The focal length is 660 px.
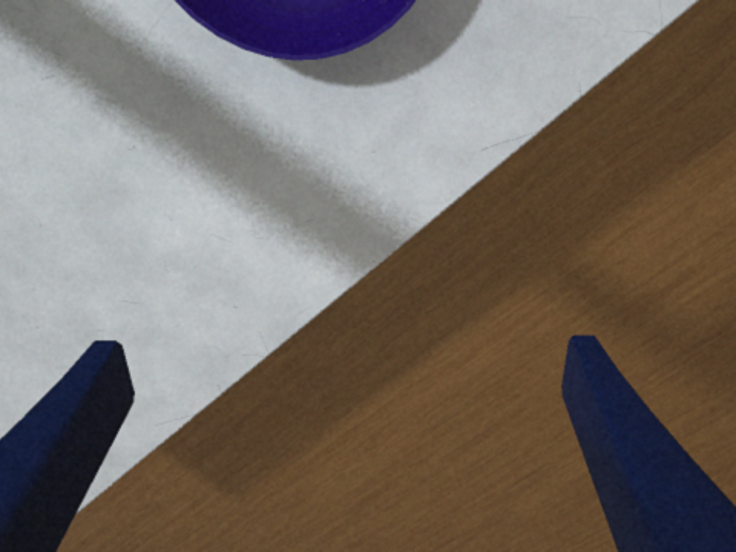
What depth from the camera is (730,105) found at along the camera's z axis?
3.532ft

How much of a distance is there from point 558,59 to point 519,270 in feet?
2.800

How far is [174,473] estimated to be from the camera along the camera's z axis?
159.3 cm

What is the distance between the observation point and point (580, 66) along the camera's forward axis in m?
0.437

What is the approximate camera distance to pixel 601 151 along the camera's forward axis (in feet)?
3.712

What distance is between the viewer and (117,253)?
533 millimetres

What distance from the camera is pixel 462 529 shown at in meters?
1.646

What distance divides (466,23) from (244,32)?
143 millimetres

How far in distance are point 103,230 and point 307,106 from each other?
19.1 centimetres

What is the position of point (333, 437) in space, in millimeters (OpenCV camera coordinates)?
(-77, 368, 1509)

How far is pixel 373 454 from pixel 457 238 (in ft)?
1.930

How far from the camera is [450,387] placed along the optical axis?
55.78 inches

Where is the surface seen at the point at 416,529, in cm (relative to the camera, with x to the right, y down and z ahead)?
(12.2, 63.8, 165.4)

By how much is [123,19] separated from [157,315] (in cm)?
23.3

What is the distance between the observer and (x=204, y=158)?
0.487 metres

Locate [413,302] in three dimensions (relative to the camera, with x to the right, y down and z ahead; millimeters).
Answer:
(91, 54, 1313)

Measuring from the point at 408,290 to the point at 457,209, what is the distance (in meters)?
0.197

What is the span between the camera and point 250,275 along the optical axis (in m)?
0.535
